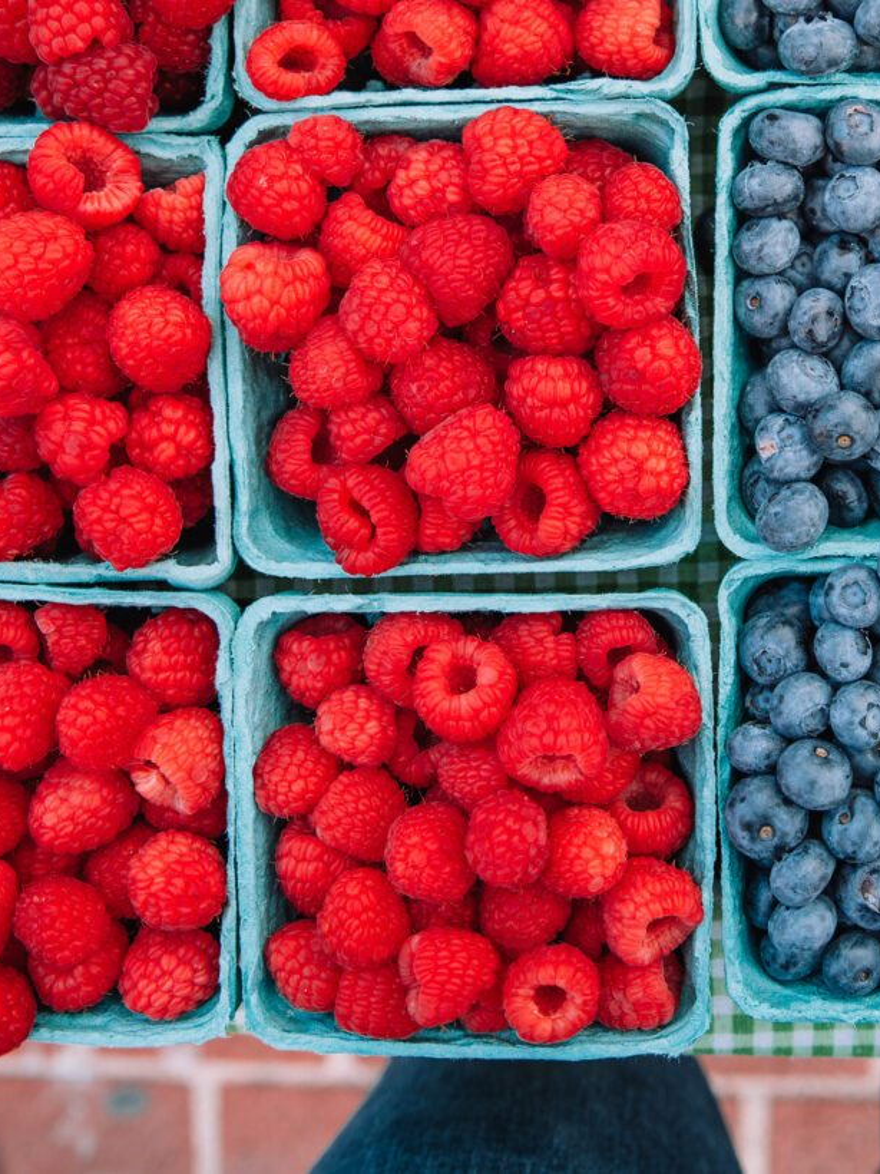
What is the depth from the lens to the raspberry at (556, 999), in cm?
66.5
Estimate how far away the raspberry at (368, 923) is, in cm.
66.5
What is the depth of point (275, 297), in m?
0.66
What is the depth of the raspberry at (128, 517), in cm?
65.8
